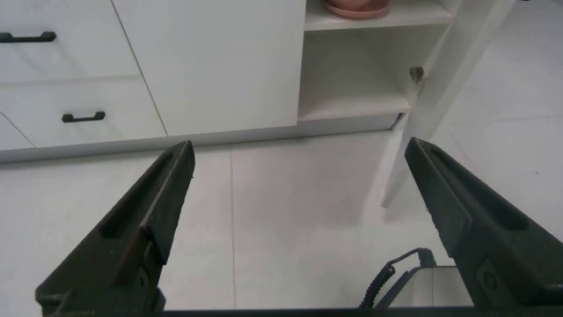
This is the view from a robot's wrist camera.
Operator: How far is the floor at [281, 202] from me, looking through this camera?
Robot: Depth: 842 mm.
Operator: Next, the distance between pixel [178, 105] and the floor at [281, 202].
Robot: They're about 394 mm apart.
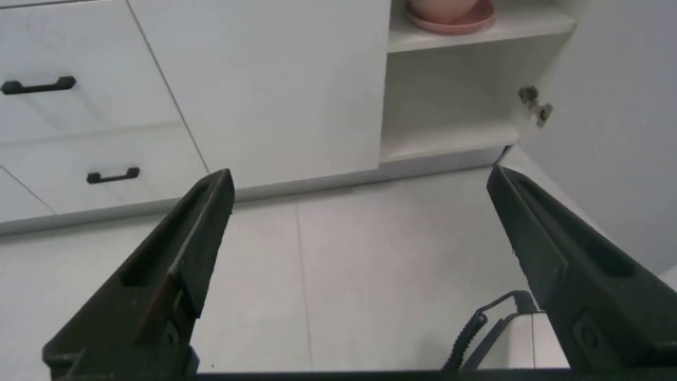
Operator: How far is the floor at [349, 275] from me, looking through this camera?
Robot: Depth: 791 mm.
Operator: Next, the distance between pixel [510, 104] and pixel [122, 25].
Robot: They're about 860 mm apart.
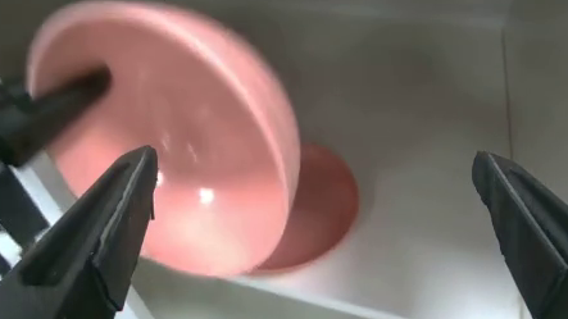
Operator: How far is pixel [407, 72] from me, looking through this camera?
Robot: Depth: 591 mm.
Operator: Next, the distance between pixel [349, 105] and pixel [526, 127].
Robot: They're about 207 mm apart.
